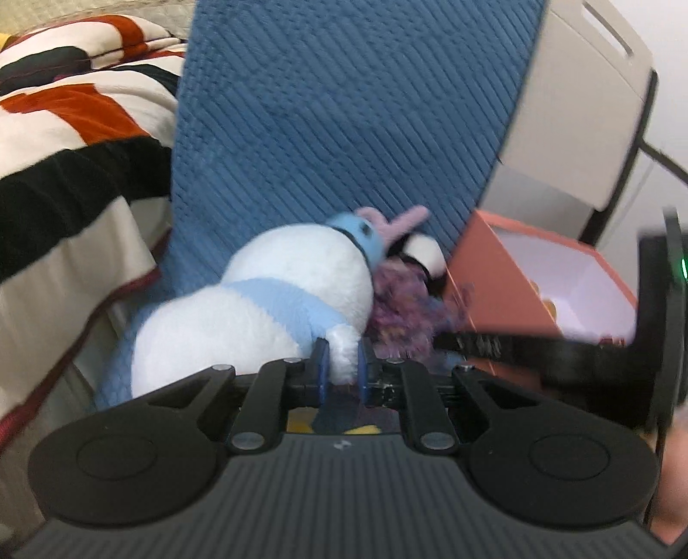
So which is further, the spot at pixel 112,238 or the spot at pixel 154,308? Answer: Looks like the spot at pixel 154,308.
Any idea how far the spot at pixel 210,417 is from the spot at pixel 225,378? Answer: Around 1.7 cm.
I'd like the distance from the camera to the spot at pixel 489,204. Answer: Close to 44.9 cm.
